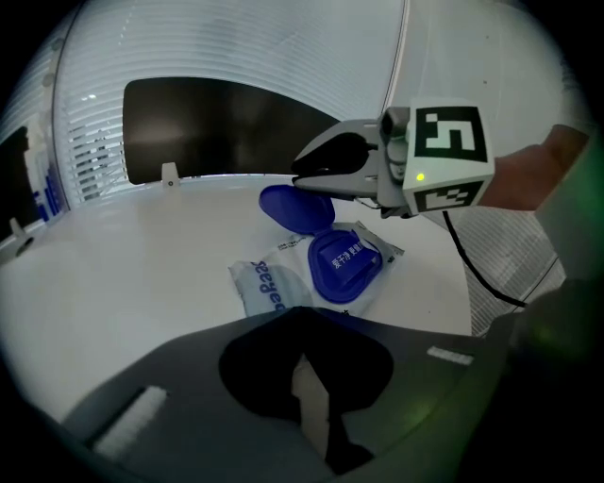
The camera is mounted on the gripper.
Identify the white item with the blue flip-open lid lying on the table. It is a soft pack of wet wipes.
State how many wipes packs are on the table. Just one.
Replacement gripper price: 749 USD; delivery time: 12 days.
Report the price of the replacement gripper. The replacement gripper costs 749 USD.
Is the wet wipes pack @ column 268, row 289 located more distant from the camera compared to the dark rectangular panel @ column 218, row 127? Format: JSON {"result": false}
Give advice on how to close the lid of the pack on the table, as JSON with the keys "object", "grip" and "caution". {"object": "wipes pack", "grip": "steady the soft pack and push the open blue lid over from its outer side", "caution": "press gently so the pack is not crushed and the hinge is not strained"}
